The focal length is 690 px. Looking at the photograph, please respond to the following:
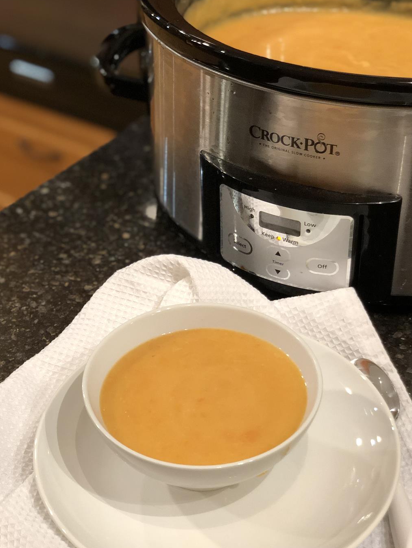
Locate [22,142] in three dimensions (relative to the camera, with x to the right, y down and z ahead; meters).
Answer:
(-0.42, -0.31, 1.60)

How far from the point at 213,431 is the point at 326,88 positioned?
0.29 metres

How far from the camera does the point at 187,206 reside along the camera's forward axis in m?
0.78

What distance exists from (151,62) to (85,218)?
244 millimetres

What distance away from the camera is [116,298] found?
675 millimetres

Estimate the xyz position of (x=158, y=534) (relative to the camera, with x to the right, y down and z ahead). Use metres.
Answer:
(-0.03, 0.18, 0.48)

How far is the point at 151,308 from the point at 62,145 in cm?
98

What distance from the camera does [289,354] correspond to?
54cm

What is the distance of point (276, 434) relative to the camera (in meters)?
0.48

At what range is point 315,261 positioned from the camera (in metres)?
0.68

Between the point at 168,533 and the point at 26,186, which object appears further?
the point at 26,186

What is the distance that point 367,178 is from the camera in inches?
24.4

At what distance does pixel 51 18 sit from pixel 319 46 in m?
0.88

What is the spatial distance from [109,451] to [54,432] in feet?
0.15

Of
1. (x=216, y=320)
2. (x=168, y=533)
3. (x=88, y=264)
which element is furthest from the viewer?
(x=88, y=264)

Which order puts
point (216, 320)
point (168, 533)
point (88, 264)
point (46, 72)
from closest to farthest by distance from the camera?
1. point (168, 533)
2. point (216, 320)
3. point (88, 264)
4. point (46, 72)

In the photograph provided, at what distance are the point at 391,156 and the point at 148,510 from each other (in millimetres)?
358

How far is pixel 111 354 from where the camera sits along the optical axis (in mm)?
535

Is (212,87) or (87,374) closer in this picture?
(87,374)

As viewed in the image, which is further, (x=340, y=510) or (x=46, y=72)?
(x=46, y=72)

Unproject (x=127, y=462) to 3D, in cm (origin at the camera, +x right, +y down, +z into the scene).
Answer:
(-5, 13, 47)

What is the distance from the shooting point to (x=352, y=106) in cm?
58

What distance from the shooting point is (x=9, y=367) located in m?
0.67
